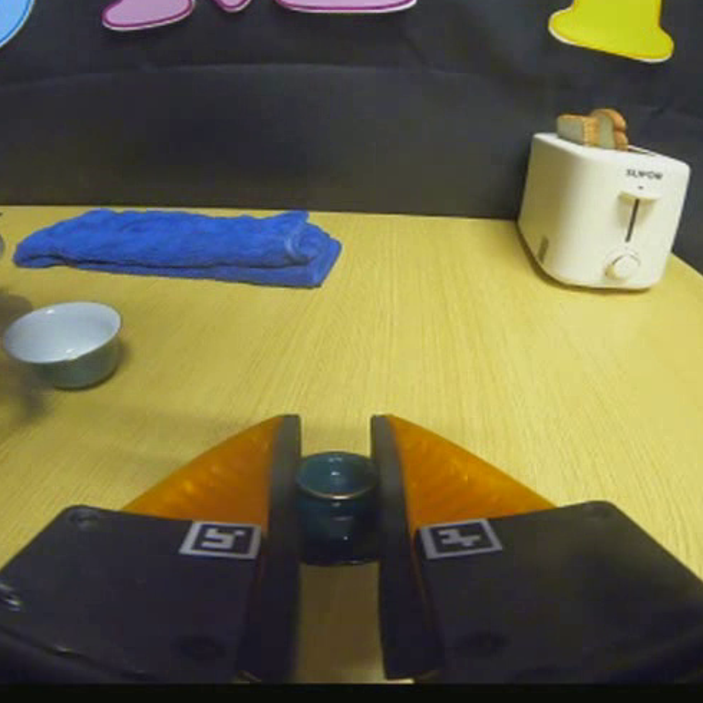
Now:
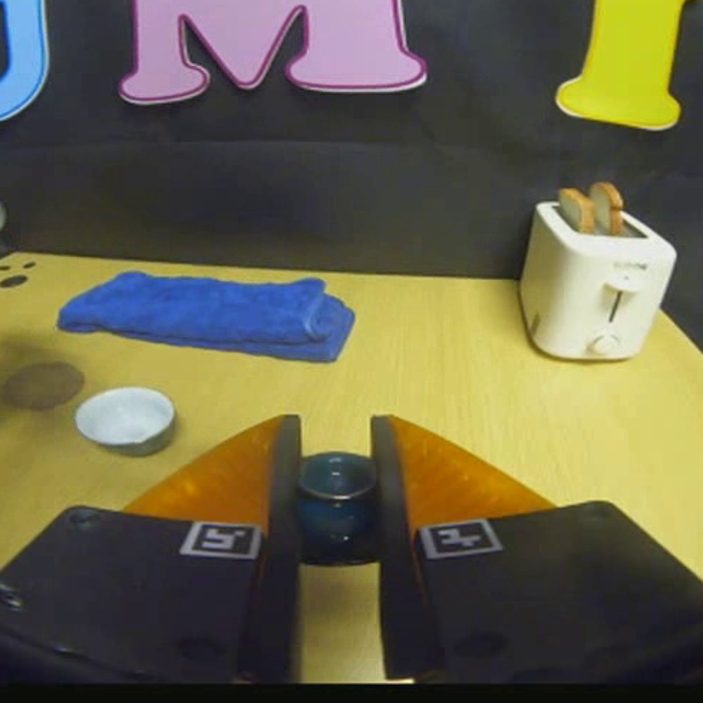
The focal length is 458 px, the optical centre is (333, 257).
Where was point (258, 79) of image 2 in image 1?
[245, 2]
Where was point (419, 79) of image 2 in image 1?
[410, 2]
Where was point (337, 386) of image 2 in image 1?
[323, 313]
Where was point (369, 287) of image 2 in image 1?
[356, 222]
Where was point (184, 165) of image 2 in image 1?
[164, 95]
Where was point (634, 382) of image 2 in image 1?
[659, 314]
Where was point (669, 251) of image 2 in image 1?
[682, 167]
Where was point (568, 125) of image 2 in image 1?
[563, 53]
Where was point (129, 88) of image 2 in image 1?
[112, 16]
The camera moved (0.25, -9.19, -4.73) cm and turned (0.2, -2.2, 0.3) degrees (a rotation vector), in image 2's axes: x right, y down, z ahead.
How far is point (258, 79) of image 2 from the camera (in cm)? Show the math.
Match in image 1: (245, 2)
Lens distortion: too large to triangulate
Depth by eye: about 50.3 cm
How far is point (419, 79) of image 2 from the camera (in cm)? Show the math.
Match in image 1: (410, 2)
Lens distortion: too large to triangulate
Depth by eye: about 48.0 cm
